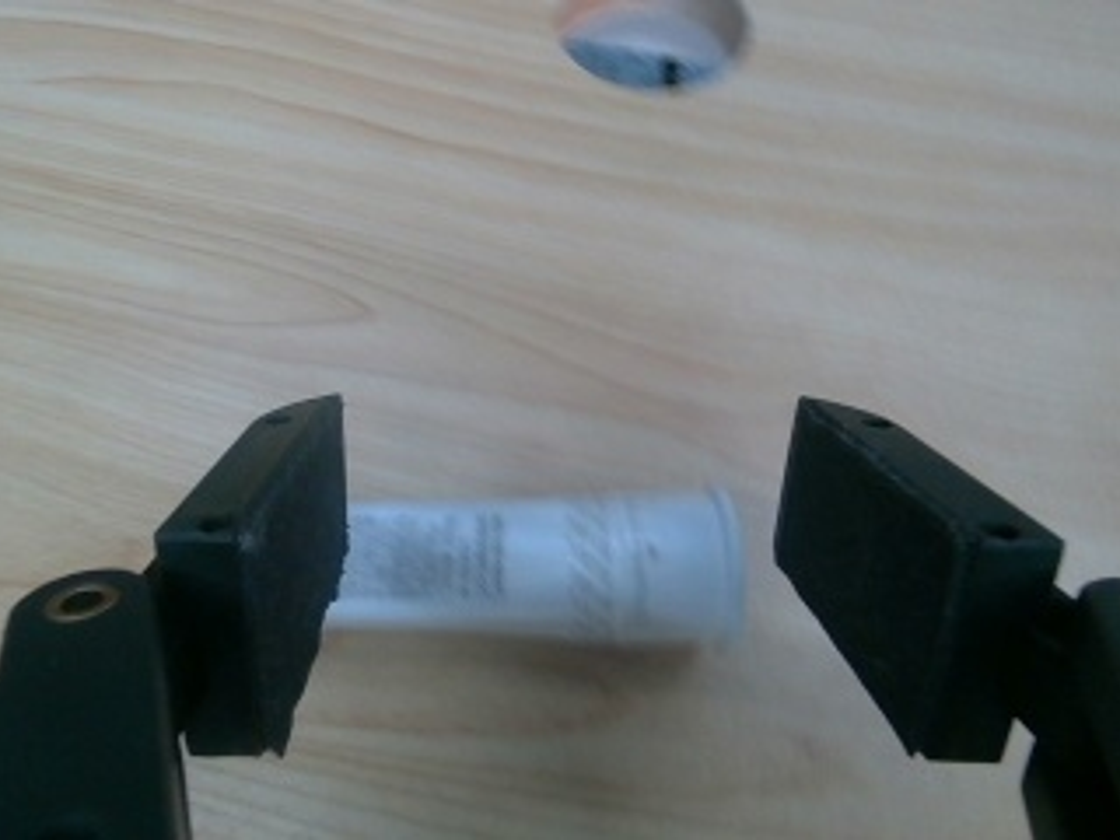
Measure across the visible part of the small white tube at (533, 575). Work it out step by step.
Physical size: about 2.3 cm
Edge pixels: (531, 500), (535, 633)
Size in the image = sqrt((535 - 531)^2 + (633 - 500)^2) = 133 px
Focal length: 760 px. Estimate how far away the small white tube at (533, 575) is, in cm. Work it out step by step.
Distance = focal length * physical size / size in the image = 760 * 2.3 / 133 = 13.1 cm
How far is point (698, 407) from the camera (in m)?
0.151
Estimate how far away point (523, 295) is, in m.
0.164
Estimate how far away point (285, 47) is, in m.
0.197
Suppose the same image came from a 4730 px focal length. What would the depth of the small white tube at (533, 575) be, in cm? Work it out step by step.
Distance = focal length * physical size / size in the image = 4730 * 2.3 / 133 = 81.8 cm
